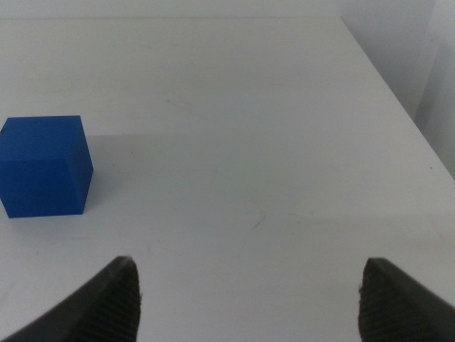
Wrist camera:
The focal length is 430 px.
Left/right offset of the blue cube with respect to the end effector?
A) 128 mm to the left B) 128 mm to the right
A
200 mm forward along the gripper axis — would that still leave it short of the blue cube?
A) Yes B) No
B
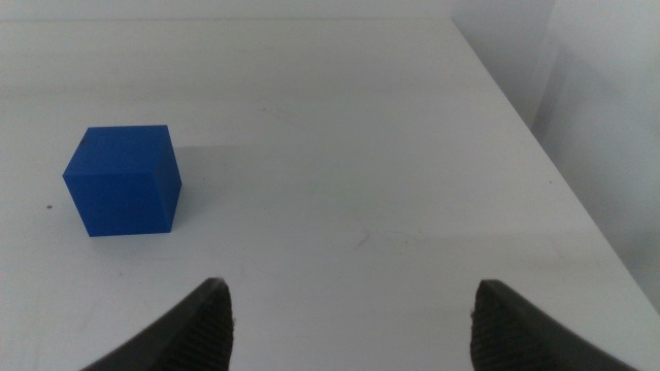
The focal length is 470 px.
Left/right offset of the blue cube with respect to the end effector?
A) 128 mm to the right B) 128 mm to the left
B
300 mm forward along the gripper axis — would that still leave it short of the blue cube?
A) No B) Yes
A
